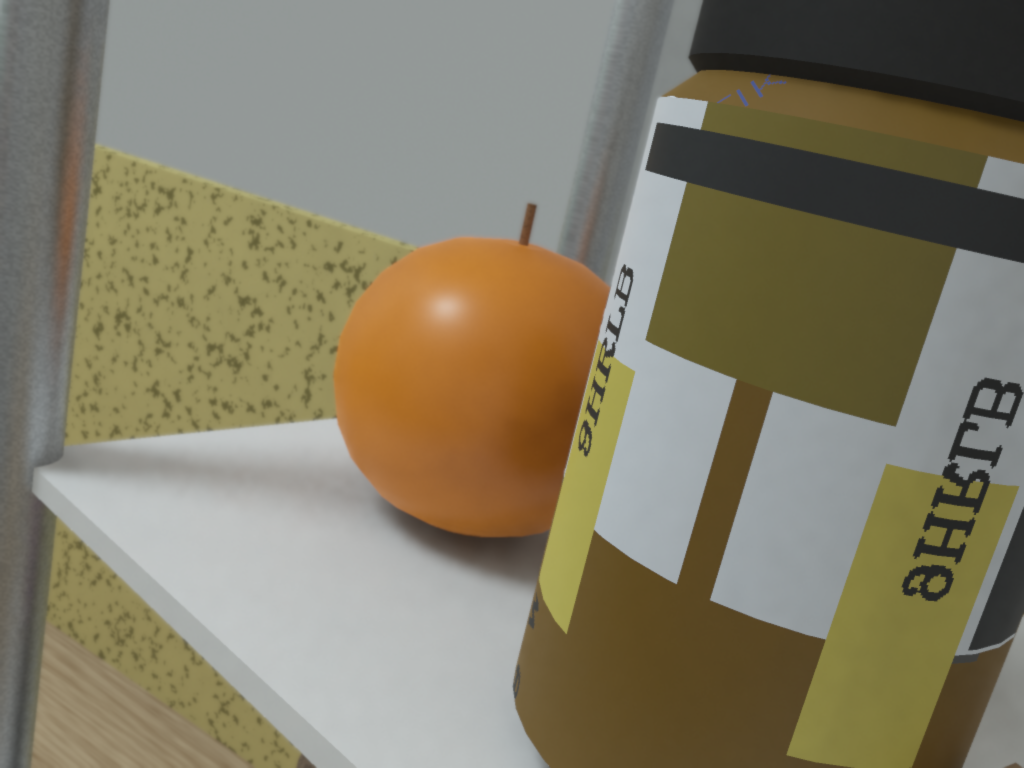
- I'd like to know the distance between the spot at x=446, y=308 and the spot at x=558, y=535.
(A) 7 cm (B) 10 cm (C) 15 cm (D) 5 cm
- A
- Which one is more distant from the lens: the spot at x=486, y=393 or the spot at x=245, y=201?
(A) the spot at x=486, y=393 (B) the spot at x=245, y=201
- B
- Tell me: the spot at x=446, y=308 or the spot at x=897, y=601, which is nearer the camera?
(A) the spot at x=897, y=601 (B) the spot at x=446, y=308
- A
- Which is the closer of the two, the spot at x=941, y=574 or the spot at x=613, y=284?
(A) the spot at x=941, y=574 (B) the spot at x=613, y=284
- A
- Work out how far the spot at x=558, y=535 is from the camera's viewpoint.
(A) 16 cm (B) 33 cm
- A
